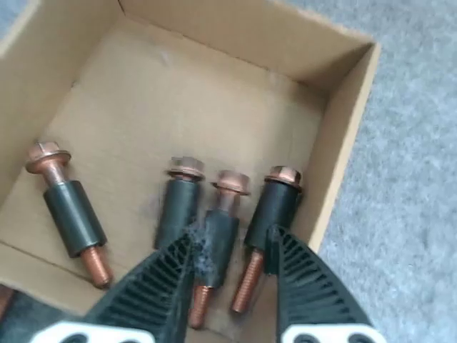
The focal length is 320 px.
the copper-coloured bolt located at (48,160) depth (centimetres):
15.9
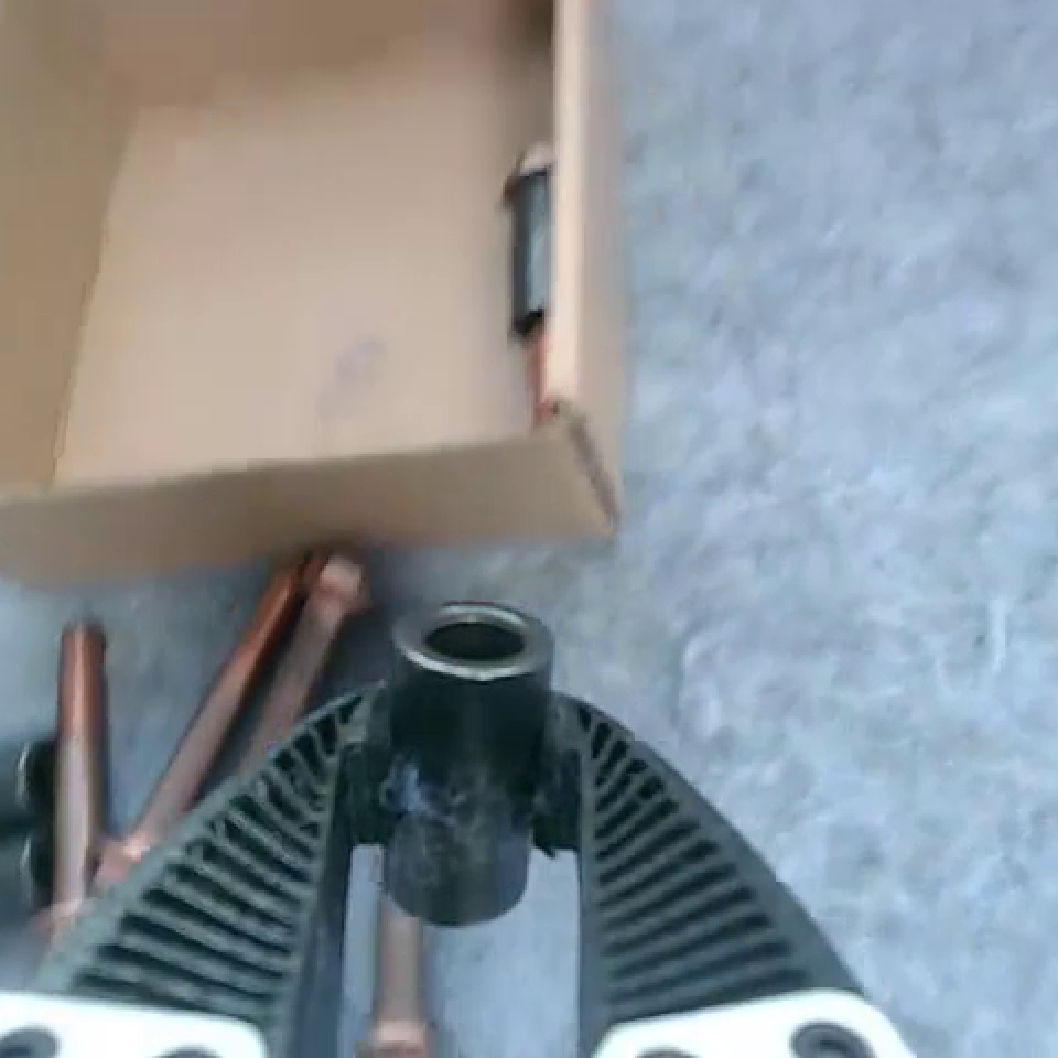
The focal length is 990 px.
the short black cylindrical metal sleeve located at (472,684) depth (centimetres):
10.5
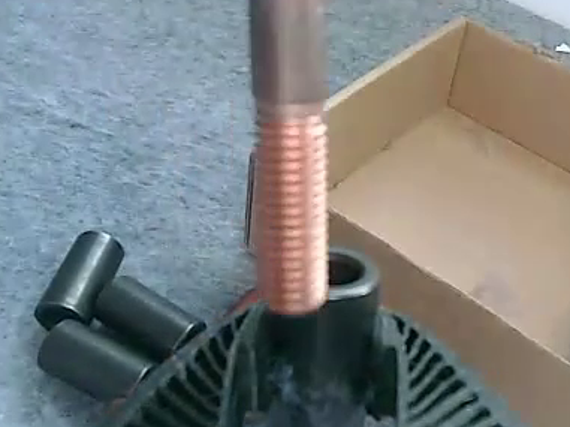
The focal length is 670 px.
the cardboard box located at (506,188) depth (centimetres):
32.1
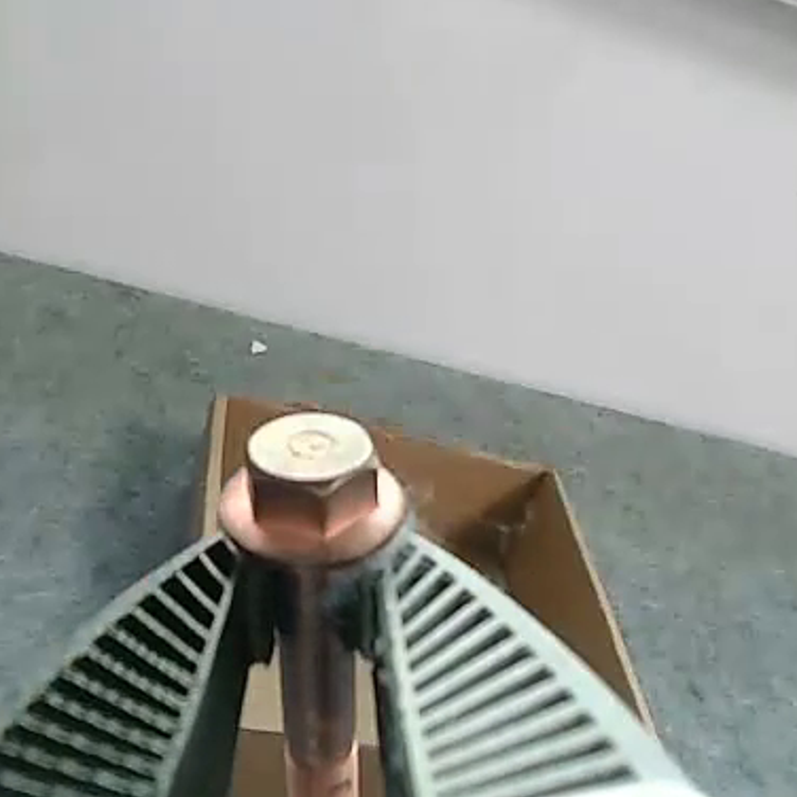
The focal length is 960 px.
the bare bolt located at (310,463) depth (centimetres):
10.5
